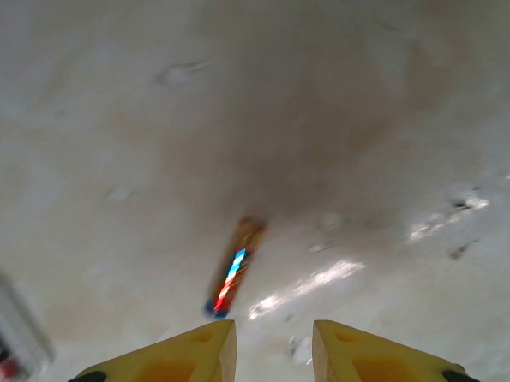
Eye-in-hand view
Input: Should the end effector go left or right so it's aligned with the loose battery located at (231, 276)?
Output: left
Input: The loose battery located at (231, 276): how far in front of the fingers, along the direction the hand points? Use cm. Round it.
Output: 4
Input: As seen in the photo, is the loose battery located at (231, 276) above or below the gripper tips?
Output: above
